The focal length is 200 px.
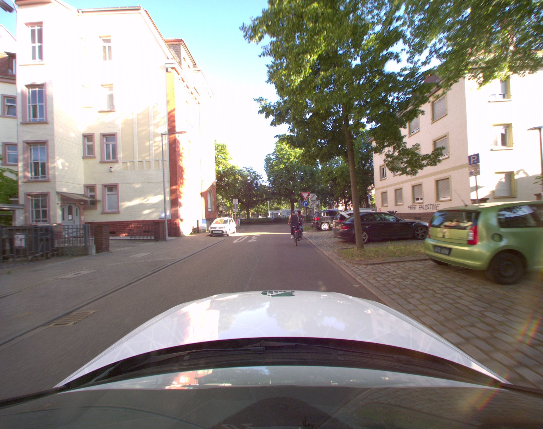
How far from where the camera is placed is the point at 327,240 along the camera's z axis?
10.5 metres

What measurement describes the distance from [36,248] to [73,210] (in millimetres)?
10679

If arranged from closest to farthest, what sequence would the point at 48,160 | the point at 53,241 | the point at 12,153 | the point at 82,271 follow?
1. the point at 82,271
2. the point at 53,241
3. the point at 48,160
4. the point at 12,153

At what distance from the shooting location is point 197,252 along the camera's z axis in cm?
930

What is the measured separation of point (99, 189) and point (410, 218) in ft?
70.1

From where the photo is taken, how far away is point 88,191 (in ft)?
53.1

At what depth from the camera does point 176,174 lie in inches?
626

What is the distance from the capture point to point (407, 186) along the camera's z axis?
1901 centimetres

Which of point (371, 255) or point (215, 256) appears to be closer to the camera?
point (371, 255)

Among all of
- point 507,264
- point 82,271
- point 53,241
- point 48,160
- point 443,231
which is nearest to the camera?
point 507,264

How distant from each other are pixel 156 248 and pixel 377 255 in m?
9.96

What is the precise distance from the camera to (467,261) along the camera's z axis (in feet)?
12.8

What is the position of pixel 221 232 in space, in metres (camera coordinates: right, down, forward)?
(-4.29, 1.51, 16.13)

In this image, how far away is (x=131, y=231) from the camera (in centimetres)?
1587

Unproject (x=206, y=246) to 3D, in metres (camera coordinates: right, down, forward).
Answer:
(-3.63, 1.74, 10.76)

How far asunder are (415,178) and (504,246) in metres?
16.8

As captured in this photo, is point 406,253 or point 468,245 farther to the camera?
point 406,253

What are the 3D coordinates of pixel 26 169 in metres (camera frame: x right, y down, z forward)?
(-17.20, -2.98, 14.02)

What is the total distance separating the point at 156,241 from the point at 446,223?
46.7ft

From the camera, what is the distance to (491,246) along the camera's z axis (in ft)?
12.1

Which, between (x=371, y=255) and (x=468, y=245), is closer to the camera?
(x=468, y=245)

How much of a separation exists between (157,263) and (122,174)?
42.5 feet

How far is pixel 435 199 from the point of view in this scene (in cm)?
1579
